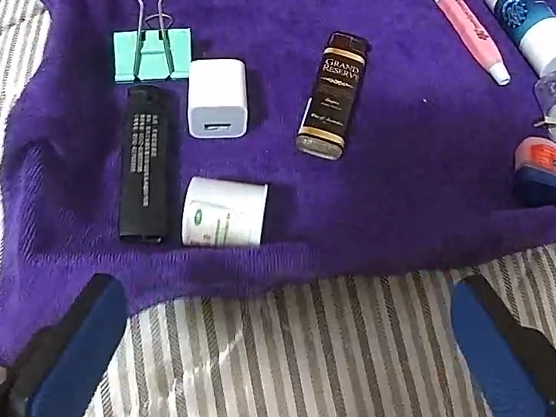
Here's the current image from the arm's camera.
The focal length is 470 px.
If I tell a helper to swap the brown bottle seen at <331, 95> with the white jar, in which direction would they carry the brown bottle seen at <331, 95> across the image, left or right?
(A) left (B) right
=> (A)
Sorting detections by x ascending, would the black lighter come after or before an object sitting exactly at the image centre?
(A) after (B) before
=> (B)
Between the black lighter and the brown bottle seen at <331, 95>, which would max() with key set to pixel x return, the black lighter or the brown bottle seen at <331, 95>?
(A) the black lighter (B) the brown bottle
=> (B)
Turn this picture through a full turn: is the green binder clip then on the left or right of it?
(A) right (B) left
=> (B)
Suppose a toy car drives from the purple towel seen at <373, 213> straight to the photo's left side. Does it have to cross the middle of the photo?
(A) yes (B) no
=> (A)
